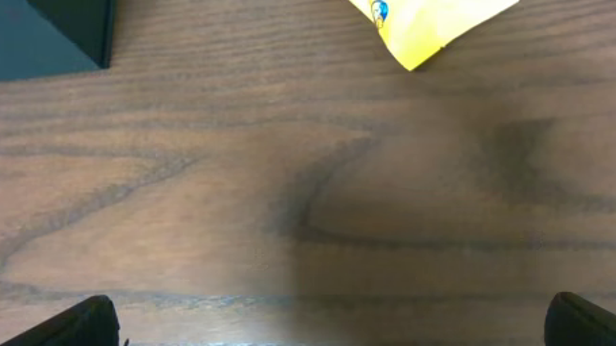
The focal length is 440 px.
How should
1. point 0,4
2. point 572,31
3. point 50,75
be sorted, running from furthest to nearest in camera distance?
point 50,75, point 572,31, point 0,4

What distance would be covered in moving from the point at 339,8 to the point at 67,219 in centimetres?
16.2

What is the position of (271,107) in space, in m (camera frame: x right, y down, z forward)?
(-0.017, -0.031, 0.206)

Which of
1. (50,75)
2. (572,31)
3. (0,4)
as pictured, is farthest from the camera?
(50,75)

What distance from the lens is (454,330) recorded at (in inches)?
6.66

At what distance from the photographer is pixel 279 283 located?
7.18 inches

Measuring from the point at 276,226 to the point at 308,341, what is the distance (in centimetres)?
4.8

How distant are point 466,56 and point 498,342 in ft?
0.412

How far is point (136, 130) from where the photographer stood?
0.211 meters

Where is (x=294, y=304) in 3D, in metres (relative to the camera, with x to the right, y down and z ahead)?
(-0.005, 0.054, 0.179)

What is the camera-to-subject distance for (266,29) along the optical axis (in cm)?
21.9

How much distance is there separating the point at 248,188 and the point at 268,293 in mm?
46

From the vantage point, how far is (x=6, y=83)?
0.748ft

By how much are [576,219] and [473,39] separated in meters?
0.093

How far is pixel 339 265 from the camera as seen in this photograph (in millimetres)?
182

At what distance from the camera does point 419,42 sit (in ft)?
0.605

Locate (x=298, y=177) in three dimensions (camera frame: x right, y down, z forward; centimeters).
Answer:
(-0.4, 0.2, 19.5)

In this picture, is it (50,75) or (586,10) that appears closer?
(586,10)

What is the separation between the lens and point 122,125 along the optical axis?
0.698 feet

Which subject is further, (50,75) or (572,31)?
(50,75)

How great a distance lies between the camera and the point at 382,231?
0.183 meters
